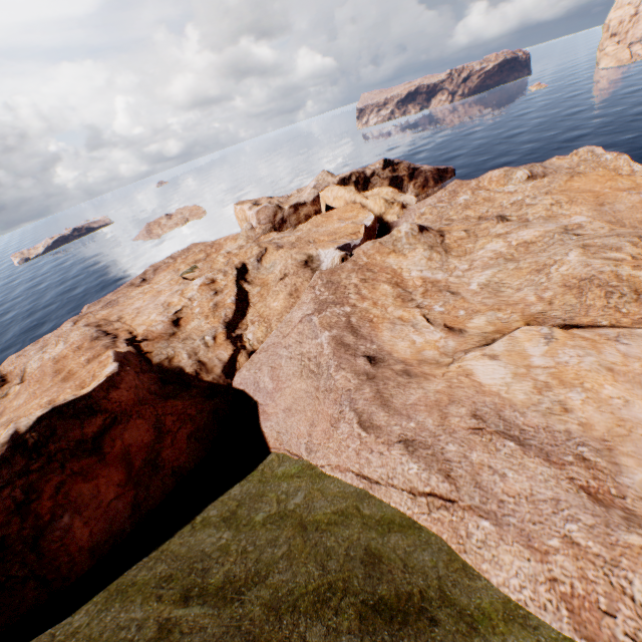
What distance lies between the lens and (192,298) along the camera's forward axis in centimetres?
4012

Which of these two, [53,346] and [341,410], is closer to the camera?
[341,410]

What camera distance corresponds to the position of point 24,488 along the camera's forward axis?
13586mm

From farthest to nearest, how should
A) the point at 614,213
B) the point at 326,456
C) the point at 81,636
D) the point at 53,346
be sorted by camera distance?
the point at 53,346, the point at 614,213, the point at 326,456, the point at 81,636

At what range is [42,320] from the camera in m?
79.1

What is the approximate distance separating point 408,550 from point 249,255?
132ft

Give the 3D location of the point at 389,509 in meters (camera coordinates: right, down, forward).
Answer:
(3.04, 8.31, 14.18)

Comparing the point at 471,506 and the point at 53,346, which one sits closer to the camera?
the point at 471,506

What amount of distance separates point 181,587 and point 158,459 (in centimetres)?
940

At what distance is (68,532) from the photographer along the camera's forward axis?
1356cm

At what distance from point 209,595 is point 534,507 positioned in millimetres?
12008

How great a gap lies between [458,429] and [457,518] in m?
3.90

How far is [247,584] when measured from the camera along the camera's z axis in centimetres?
1140

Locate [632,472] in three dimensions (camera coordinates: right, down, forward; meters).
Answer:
(11.51, 5.61, 11.86)

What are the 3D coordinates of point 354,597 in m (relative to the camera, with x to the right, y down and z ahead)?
(1.12, 9.20, 10.69)

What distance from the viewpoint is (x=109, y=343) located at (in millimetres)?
30812

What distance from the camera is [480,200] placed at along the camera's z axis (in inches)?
1587

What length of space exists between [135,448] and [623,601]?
21.7 metres

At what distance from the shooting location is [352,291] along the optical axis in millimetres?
28828

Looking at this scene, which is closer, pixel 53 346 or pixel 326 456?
pixel 326 456

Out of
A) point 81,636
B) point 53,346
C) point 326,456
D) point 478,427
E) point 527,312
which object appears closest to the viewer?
point 81,636

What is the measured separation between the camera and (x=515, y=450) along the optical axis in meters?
13.7

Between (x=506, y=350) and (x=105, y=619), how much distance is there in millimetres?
21019
